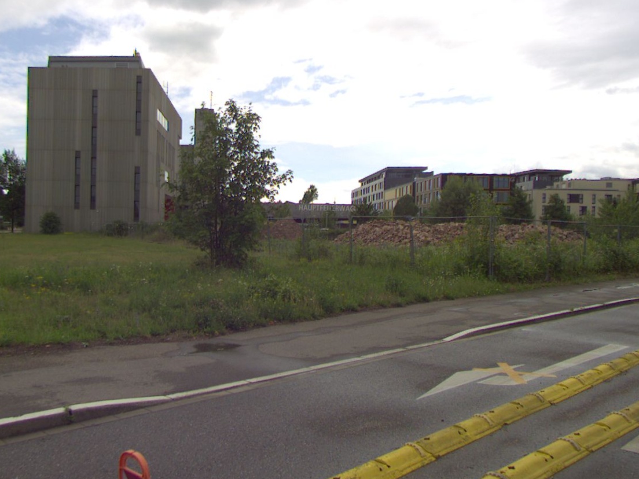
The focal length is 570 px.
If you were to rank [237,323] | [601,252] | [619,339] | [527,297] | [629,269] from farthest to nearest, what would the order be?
[629,269]
[601,252]
[527,297]
[619,339]
[237,323]

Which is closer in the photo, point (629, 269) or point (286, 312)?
point (286, 312)

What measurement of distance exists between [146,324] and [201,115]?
11.5m

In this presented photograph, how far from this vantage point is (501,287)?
51.7 feet

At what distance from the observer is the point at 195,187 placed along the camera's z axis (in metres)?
17.3

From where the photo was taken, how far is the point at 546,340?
910 centimetres

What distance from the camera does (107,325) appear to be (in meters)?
7.45

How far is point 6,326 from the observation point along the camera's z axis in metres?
7.13

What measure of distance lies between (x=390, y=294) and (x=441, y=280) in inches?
169

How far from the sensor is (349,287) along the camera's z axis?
12910mm

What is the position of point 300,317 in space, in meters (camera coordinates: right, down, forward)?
(-0.35, 1.29, 9.87)

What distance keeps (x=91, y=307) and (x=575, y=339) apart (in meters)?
7.63

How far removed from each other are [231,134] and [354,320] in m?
9.21

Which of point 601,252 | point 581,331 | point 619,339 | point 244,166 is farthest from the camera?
point 601,252

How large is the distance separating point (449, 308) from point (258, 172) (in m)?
7.66

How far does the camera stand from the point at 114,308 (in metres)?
9.05

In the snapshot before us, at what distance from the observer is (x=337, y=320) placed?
9953 millimetres

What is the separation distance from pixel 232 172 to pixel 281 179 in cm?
157

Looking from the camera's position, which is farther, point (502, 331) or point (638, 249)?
point (638, 249)

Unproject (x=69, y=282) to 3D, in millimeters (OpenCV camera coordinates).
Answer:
(-5280, 878, 11530)

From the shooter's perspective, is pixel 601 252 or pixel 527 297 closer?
pixel 527 297

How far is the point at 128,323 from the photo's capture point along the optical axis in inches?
319

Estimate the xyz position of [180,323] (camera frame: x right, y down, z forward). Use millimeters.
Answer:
(-2053, 1198, 8315)
